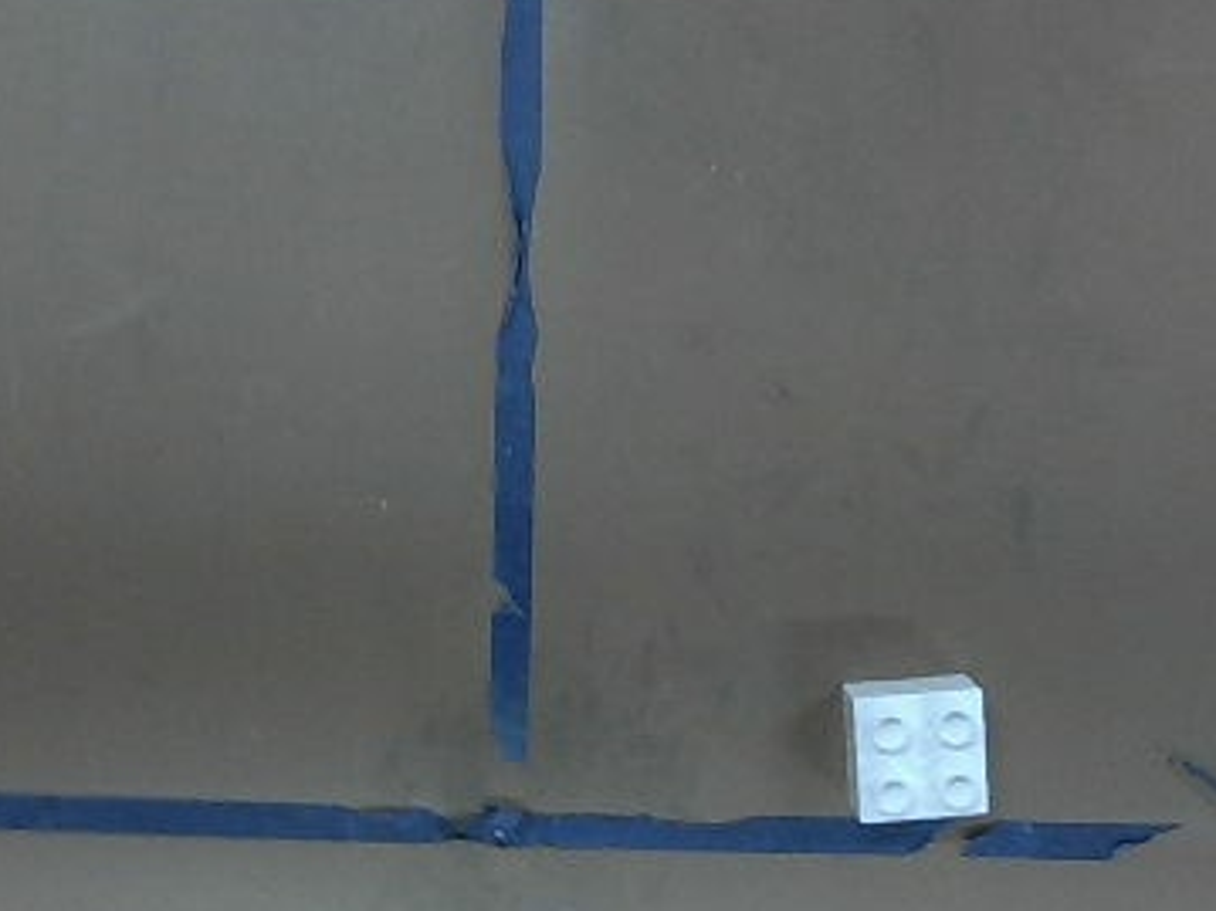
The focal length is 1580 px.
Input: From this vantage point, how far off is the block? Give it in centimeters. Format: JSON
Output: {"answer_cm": 38.3}
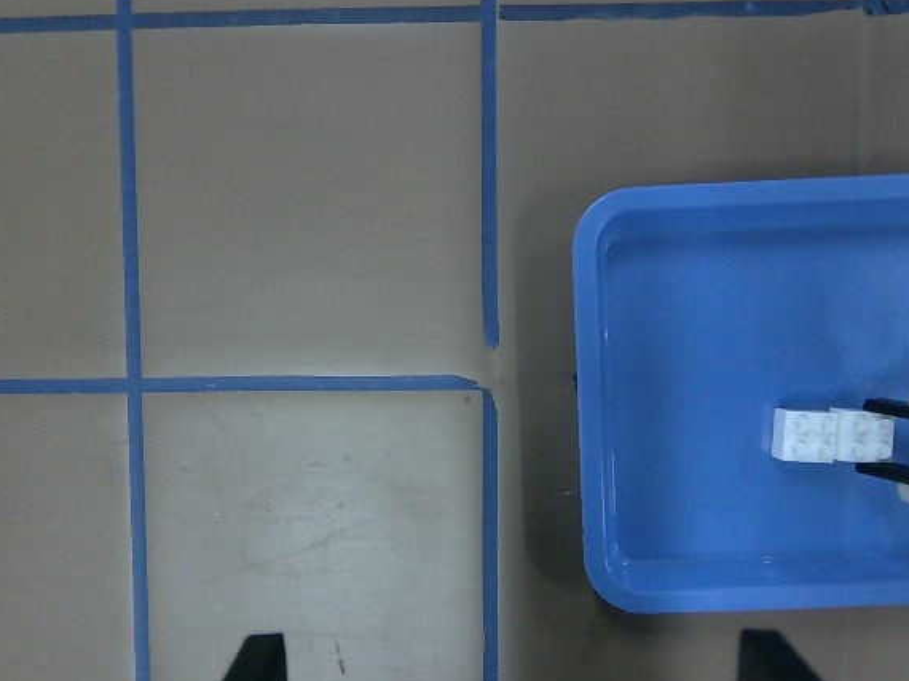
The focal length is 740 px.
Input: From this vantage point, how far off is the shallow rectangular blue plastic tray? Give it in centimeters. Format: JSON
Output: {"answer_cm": 48.3}
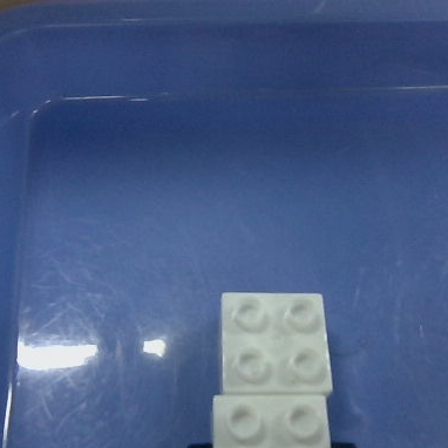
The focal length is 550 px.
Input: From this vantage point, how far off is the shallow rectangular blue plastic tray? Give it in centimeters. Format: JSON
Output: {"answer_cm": 22.0}
